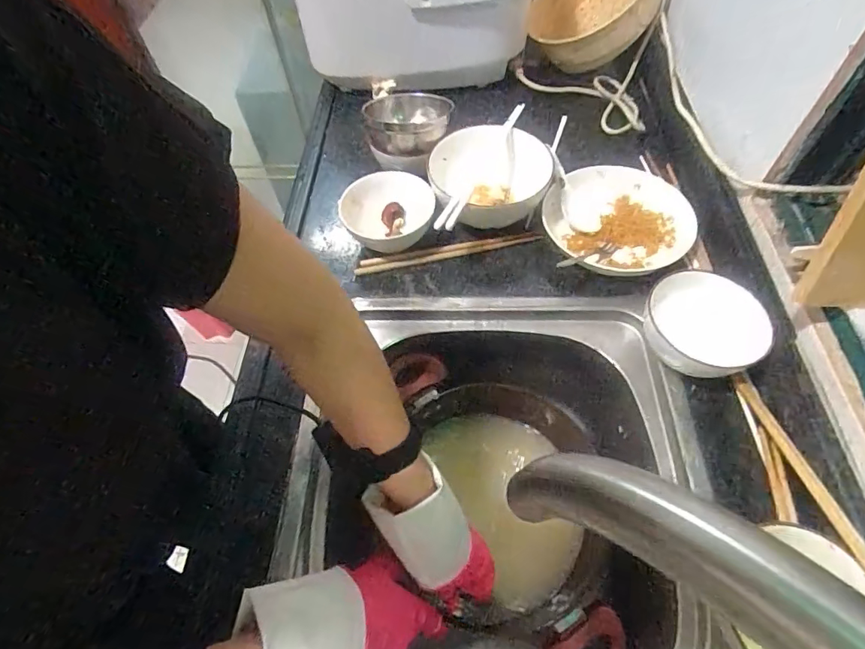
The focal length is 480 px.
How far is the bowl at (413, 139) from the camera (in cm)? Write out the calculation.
Opposite edges: (361, 110), (454, 110)
Real size ~ 11.8 cm
Apparent size = 454 - 361 = 93 px
Distance = focal length * real size / apparent size = 480 * 11.8 / 93 = 60.9 cm
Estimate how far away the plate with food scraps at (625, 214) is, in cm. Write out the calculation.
Opposite edges: (542, 221), (697, 221)
Real size ~ 18.7 cm
Apparent size = 697 - 542 = 155 px
Distance = focal length * real size / apparent size = 480 * 18.7 / 155 = 57.9 cm
